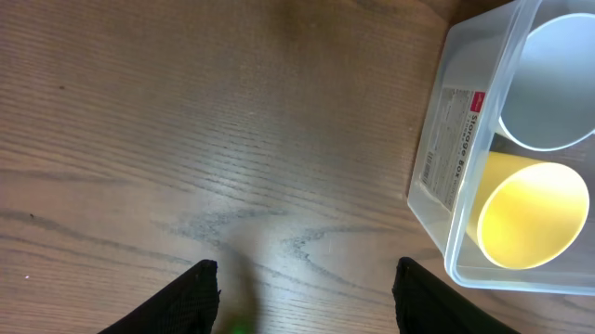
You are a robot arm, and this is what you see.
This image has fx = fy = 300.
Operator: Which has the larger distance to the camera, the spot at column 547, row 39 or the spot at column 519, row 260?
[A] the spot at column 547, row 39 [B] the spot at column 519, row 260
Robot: [B]
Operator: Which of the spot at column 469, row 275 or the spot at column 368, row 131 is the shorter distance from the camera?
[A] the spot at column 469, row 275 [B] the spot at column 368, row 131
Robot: [A]
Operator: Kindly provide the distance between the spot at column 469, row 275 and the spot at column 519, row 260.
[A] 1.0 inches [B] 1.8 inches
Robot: [B]
